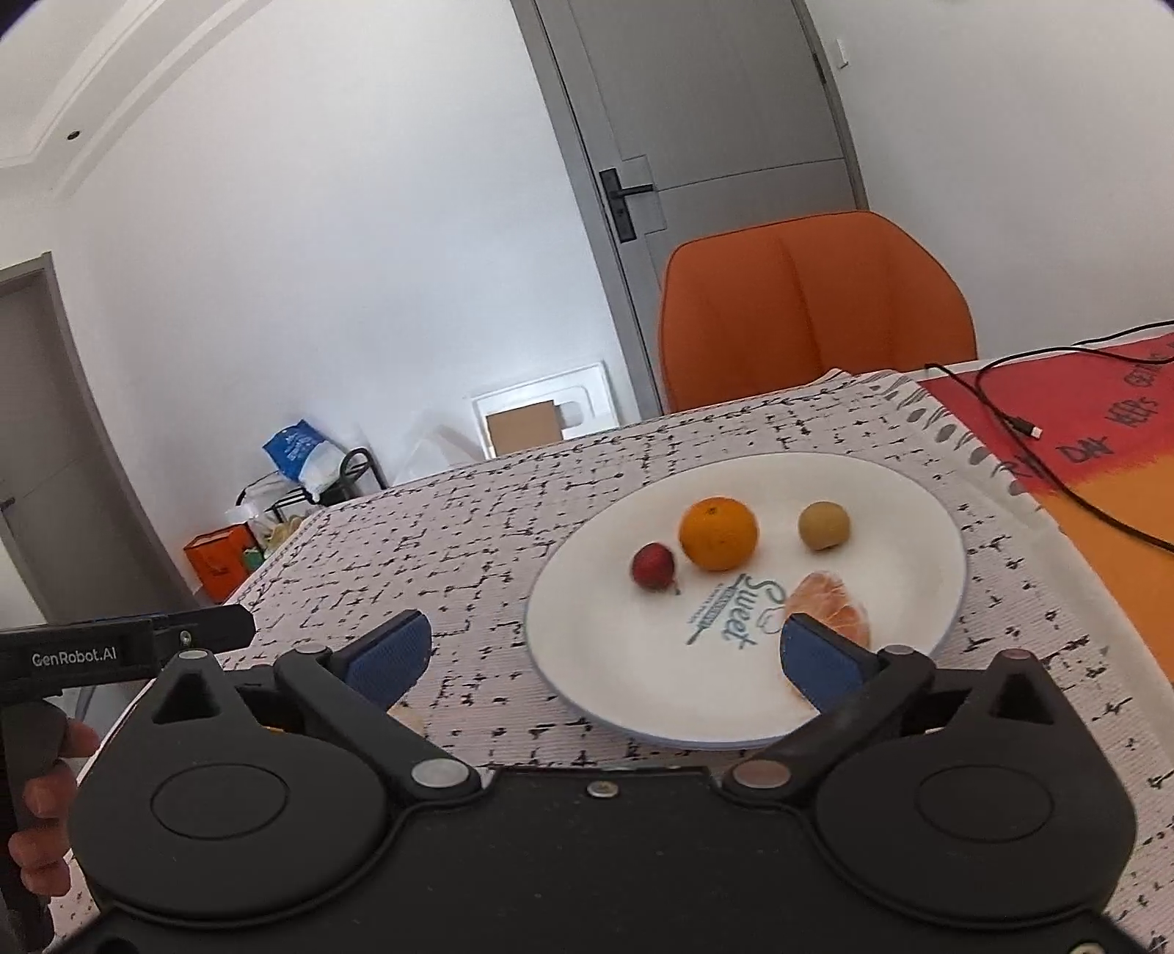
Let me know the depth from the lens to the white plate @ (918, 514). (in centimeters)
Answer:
23.2
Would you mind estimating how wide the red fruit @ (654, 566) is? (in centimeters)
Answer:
2.4
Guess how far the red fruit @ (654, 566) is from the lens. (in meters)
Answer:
0.283
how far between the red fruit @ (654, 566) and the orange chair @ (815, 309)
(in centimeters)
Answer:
61.3
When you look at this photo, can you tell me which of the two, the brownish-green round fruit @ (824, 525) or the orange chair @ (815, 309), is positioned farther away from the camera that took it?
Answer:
orange chair
